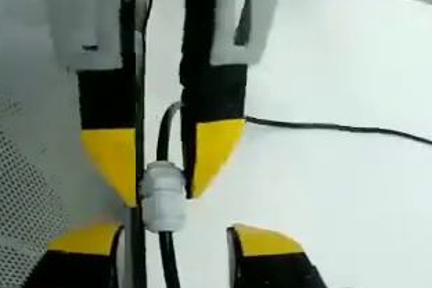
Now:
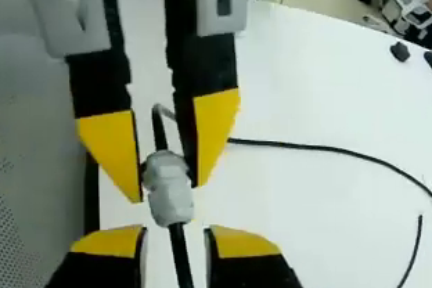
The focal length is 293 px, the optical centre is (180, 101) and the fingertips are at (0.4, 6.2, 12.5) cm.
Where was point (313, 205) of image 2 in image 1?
[360, 193]
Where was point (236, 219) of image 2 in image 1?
[274, 208]
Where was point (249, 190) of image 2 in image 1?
[290, 176]
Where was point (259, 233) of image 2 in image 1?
[282, 231]
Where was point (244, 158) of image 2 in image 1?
[285, 141]
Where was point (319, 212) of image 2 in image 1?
[366, 200]
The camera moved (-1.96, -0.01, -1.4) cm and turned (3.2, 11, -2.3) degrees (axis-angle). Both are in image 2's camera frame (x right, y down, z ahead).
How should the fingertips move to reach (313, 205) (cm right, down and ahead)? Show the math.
Match in image 1: (360, 193)
Lens distortion: too large to triangulate
Depth by eye ≈ 32.4 cm
Right of the camera ≈ 16.6 cm
Down from the camera ≈ 13.1 cm
From the fingertips = (right, down, depth) − fingertips = (16.6, 13.1, 32.4) − (0.4, 6.2, 12.5) = (16.2, 6.9, 19.9) cm
Is that point where the fingertips would close? no
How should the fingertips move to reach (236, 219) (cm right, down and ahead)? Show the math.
Match in image 1: (274, 208)
Lens distortion: too large to triangulate
Depth by eye ≈ 29.4 cm
Right of the camera ≈ 6.0 cm
Down from the camera ≈ 12.7 cm
From the fingertips = (right, down, depth) − fingertips = (6.0, 12.7, 29.4) − (0.4, 6.2, 12.5) = (5.6, 6.5, 16.9) cm
Is that point where the fingertips would close? no
